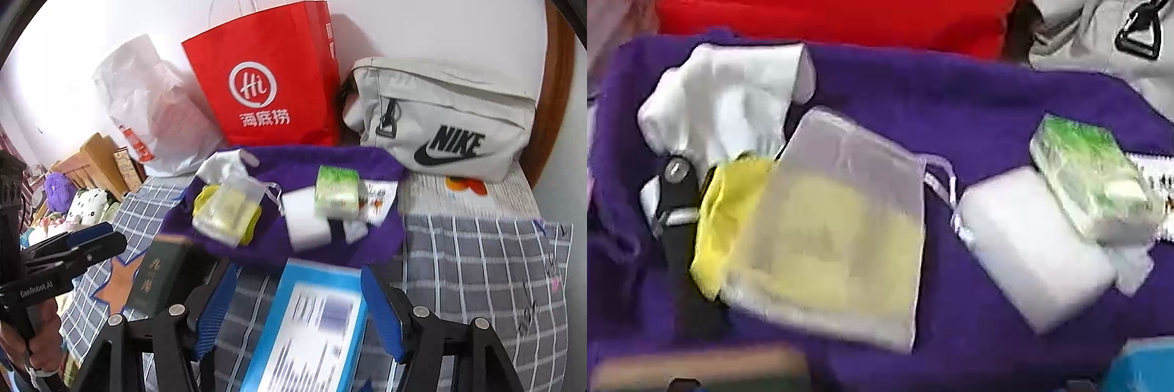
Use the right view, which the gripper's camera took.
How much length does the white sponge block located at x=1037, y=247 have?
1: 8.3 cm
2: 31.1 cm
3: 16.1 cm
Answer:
1
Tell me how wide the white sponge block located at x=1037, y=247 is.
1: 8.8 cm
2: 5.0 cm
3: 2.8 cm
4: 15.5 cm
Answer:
2
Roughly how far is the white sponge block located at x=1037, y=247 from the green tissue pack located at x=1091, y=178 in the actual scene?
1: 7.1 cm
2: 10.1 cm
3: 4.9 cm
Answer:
3
